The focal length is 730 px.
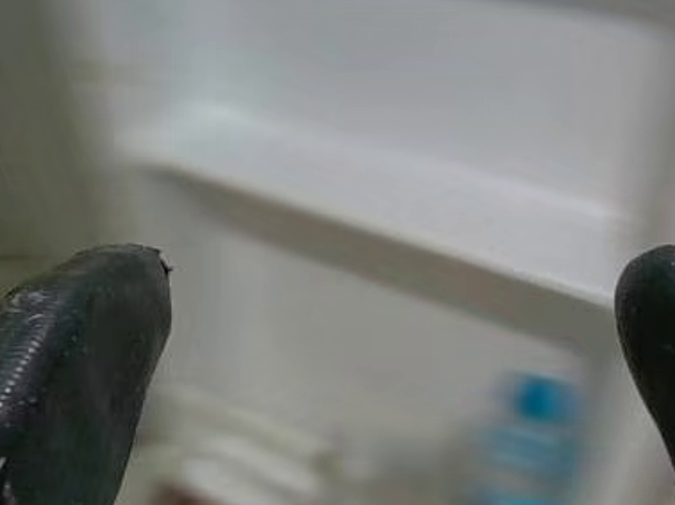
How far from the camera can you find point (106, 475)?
0.084 metres

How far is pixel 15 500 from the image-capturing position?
6.4 cm

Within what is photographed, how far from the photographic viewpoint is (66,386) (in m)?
0.071

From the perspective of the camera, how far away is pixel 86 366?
0.076 metres

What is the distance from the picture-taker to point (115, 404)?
8.5cm

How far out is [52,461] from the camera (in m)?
0.070

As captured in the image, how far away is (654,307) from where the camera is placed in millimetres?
94

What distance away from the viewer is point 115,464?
8.6cm

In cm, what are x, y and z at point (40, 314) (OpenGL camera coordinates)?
(-3.0, -0.6, -7.3)

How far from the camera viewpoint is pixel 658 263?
0.315 ft
